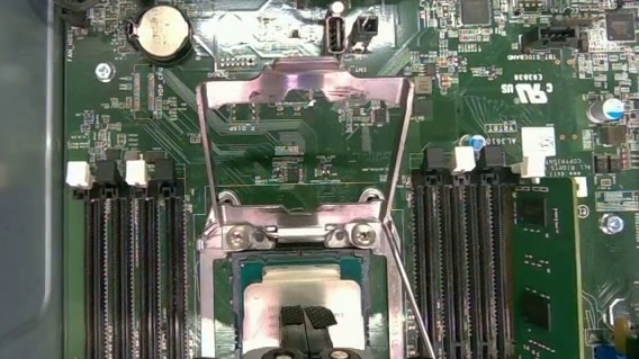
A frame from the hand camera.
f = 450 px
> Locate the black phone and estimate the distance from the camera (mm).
not found
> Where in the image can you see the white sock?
can't see any white sock
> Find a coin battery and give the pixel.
(164, 34)
